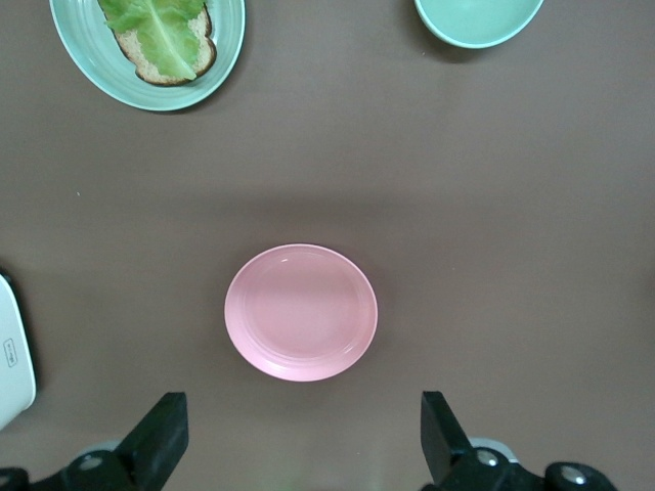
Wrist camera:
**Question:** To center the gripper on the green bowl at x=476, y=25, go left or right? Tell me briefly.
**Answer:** Right, judging by the image.

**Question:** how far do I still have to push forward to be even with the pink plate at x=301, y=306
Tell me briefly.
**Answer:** The pink plate at x=301, y=306: 14.5 inches.

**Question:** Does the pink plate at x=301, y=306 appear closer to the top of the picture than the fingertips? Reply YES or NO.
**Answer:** YES.

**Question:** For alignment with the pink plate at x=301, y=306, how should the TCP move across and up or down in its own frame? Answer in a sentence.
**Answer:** It's 1.2 inches left and 1.8 inches down in the gripper's frame.

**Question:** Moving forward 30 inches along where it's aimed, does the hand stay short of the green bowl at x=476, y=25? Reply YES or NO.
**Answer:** NO

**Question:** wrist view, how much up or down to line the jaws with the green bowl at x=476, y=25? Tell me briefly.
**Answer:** Target offset 11.0 inches up.

